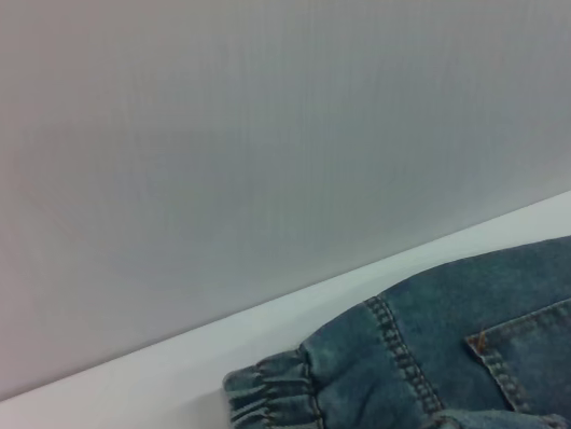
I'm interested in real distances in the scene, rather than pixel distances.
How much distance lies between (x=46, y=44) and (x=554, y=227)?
0.343 metres

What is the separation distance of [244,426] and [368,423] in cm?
6.3

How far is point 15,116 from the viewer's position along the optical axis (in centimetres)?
23.8

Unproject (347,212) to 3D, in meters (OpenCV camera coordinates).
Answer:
(0.034, -0.001, 0.359)

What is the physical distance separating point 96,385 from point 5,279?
0.304 feet

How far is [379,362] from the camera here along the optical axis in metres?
0.350

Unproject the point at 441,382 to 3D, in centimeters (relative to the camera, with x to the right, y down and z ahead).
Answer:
(8.1, 8.7, 34.0)

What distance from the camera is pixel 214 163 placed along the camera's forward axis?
0.291 meters

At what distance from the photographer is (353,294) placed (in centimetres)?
39.8

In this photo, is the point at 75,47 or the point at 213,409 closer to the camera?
the point at 75,47

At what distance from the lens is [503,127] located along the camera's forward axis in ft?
1.205

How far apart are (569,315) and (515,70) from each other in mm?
142

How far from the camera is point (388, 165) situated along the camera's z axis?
0.345m

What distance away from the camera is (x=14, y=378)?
337mm

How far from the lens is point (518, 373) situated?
0.346 metres

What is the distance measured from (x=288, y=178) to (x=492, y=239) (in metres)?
0.178

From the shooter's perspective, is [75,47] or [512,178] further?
[512,178]

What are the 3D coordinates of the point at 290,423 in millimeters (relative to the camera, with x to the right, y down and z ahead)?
(2, 106, 333)

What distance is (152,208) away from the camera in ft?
0.966

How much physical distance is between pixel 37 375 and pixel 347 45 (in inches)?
9.01

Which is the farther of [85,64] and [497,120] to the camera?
[497,120]
